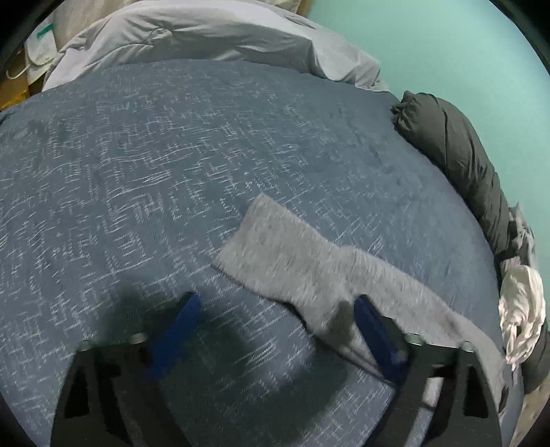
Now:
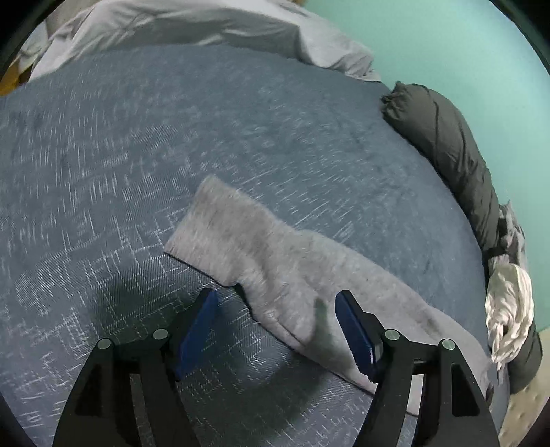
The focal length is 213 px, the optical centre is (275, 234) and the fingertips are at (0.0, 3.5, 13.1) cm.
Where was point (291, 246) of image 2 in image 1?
[339, 263]
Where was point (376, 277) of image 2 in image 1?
[408, 286]
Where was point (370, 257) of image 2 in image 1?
[399, 267]
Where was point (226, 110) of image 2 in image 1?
[258, 128]
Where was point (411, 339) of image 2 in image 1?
[432, 342]
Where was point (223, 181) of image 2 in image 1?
[273, 200]
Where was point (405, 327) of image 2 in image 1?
[431, 330]
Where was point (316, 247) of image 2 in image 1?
[359, 262]
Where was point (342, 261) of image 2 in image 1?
[380, 274]
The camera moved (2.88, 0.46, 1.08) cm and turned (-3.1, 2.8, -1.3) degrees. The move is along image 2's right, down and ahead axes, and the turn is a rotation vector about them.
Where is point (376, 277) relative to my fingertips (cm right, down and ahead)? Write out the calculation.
Same point in image 1: (408, 286)
Lens distortion: too large to triangulate
Depth by eye ~ 16.1 cm
Right of the camera ~ 8.4 cm
Down from the camera ~ 3.7 cm
From the fingertips = (right, down, depth) - fingertips = (8.4, 3.7, 16.1) - (0.0, 3.5, 13.1) = (8.4, 0.2, 3.0) cm
Would closing now pinch that exact spot? no
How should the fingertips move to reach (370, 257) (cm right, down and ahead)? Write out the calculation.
Same point in image 1: (399, 267)
Lens distortion: too large to triangulate
Depth by eye ~ 20.3 cm
Right of the camera ~ 9.7 cm
Down from the camera ~ 2.4 cm
From the fingertips = (right, down, depth) - fingertips = (9.7, 2.4, 20.3) - (0.0, 3.5, 13.1) = (9.7, -1.1, 7.2) cm
Would closing now pinch that exact spot? no
